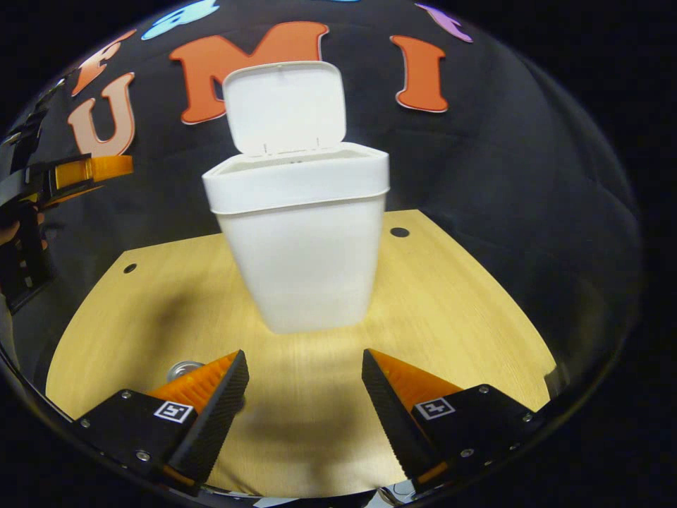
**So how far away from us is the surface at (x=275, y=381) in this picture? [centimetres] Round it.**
It's about 25 centimetres away.

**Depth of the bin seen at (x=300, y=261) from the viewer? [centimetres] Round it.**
About 24 centimetres from the camera.

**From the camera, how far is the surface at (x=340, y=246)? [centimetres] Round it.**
About 24 centimetres.

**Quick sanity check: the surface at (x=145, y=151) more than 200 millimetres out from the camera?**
yes

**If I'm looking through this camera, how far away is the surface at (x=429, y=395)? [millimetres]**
Around 83 millimetres.

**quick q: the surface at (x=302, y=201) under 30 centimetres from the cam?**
yes

